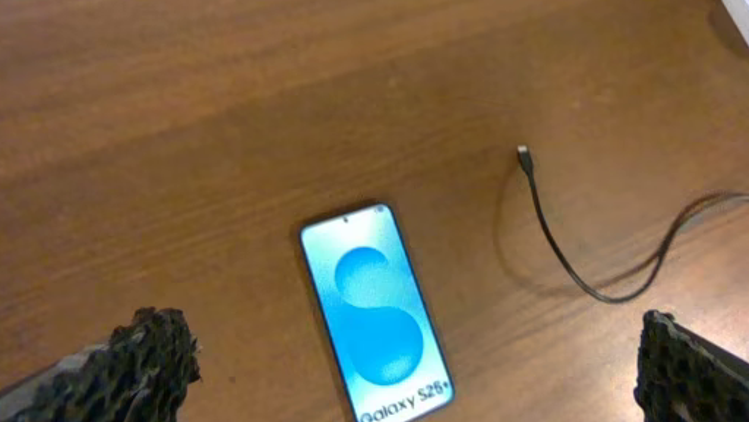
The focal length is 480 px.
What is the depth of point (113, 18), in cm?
37.8
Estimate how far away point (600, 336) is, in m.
0.40
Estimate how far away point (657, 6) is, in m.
0.54
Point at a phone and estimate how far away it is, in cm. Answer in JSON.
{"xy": [382, 333], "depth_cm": 35.4}
